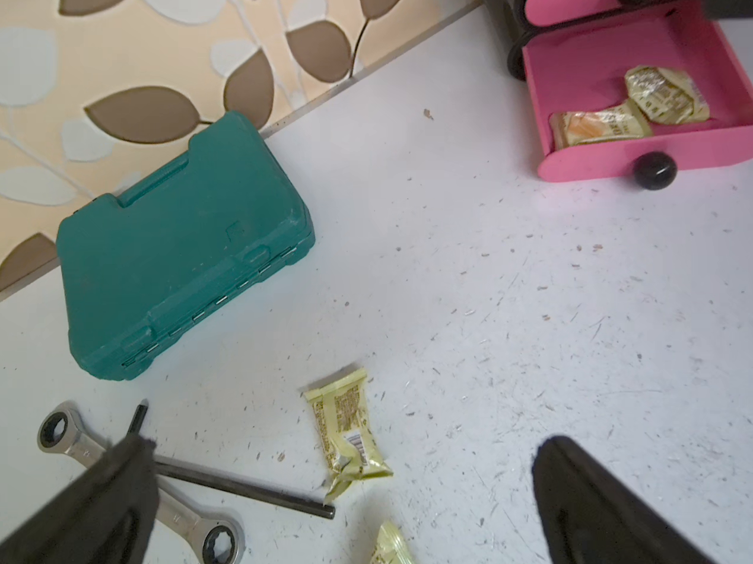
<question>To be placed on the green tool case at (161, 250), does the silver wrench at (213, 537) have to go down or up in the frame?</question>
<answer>Up.</answer>
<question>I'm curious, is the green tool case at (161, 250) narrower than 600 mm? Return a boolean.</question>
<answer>True</answer>
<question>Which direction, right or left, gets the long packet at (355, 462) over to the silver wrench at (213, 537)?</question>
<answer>Left.</answer>
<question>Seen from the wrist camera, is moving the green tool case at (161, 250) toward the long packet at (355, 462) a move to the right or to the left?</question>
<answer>Right.</answer>
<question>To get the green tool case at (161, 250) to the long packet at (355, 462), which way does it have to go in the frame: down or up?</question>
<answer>Down.</answer>
